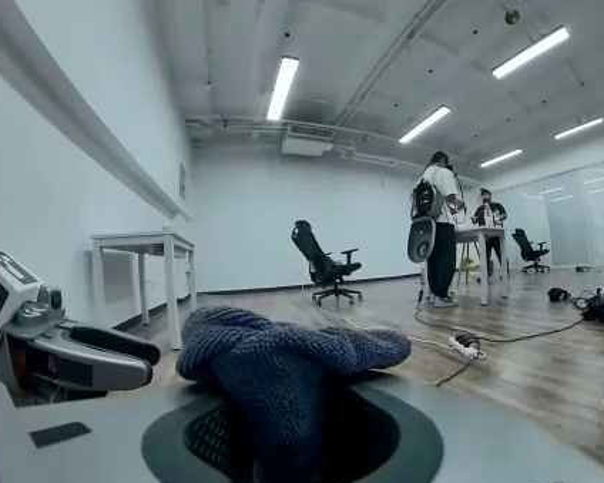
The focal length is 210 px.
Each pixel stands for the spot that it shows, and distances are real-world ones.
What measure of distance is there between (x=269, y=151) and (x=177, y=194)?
210.2 centimetres

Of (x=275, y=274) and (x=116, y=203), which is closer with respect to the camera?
(x=116, y=203)

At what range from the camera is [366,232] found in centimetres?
457.1

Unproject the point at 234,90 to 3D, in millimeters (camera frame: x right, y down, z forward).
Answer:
(-1027, -2364, 2926)

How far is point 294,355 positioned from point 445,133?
6020 millimetres

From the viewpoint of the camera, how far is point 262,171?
4.134 meters

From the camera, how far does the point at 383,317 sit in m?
1.764

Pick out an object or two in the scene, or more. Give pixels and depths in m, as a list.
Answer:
- cloth (278,376): 0.066 m

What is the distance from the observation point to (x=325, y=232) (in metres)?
4.314

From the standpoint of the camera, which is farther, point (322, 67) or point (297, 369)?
point (322, 67)

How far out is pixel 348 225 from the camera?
447.5 centimetres

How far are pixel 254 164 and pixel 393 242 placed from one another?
346.3cm

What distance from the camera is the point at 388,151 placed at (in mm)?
4747

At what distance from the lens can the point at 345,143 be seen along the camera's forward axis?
429.3cm

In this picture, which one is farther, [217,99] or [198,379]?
[217,99]

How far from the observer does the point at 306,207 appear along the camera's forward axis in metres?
4.280

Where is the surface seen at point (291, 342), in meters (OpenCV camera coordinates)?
(-0.004, 0.036, 0.072)

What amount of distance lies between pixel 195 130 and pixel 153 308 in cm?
309.2
